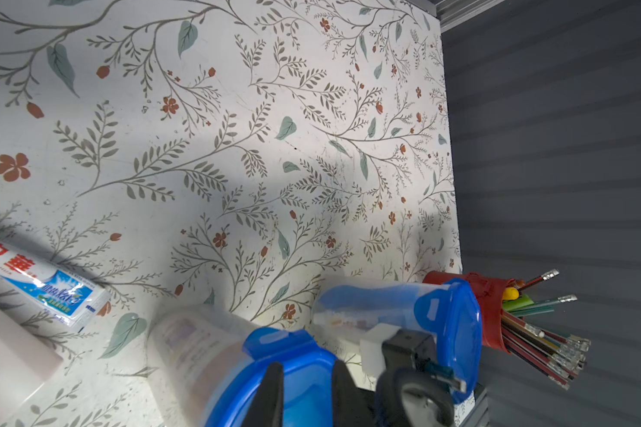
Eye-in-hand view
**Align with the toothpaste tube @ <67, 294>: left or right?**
The answer is left.

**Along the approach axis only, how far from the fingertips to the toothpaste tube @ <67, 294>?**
The toothpaste tube @ <67, 294>: 84 mm.

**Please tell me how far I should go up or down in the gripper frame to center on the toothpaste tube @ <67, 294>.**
You'd move 43 mm down.

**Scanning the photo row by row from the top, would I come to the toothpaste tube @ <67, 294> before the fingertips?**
Yes.

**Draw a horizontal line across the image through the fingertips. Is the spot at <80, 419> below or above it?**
The spot at <80, 419> appears below the fingertips in the image.

